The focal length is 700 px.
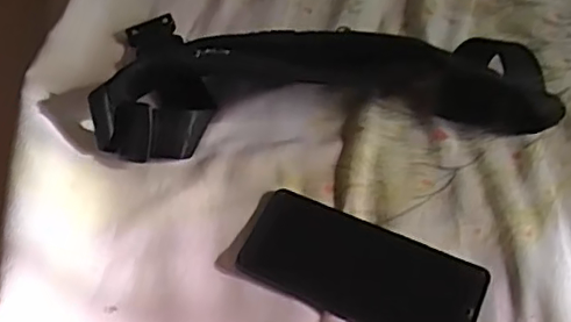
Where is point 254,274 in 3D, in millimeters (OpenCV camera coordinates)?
(-22, 79, 484)

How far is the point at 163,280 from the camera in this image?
48.1 centimetres

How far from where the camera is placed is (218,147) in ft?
1.80

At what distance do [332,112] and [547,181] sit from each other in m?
0.17

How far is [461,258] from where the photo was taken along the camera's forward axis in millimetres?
491

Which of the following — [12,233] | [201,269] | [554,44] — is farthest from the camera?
[554,44]

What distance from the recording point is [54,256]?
0.44m

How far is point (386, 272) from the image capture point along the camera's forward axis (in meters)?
0.48

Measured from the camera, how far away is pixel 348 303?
47.0cm

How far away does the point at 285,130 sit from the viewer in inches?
21.97

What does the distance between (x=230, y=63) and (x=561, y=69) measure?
29.3 cm

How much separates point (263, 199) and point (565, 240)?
0.22 m

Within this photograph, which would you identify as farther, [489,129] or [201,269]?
[489,129]

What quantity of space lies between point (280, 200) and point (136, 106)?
0.428 feet

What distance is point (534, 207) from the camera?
0.52 m

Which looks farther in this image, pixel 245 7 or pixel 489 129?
pixel 245 7

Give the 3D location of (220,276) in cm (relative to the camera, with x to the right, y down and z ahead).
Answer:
(-4.6, 8.1, 48.6)

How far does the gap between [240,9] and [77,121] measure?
7.44 inches

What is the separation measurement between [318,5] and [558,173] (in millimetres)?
252

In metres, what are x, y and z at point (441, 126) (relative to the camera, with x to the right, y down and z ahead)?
(0.124, -0.028, 0.563)

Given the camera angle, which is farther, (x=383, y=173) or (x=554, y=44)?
(x=554, y=44)

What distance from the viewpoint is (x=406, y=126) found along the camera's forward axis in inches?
22.46

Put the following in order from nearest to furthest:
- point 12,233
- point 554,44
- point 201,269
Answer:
point 12,233 < point 201,269 < point 554,44
